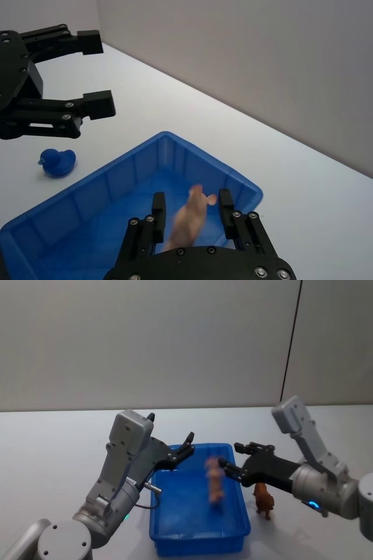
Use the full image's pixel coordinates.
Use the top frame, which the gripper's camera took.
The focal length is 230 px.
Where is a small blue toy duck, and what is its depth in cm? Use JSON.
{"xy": [58, 162], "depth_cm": 36.0}
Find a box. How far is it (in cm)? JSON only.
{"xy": [168, 138], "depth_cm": 35.6}
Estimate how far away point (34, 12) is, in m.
0.66
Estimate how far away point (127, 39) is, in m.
0.75
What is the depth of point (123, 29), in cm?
74.2
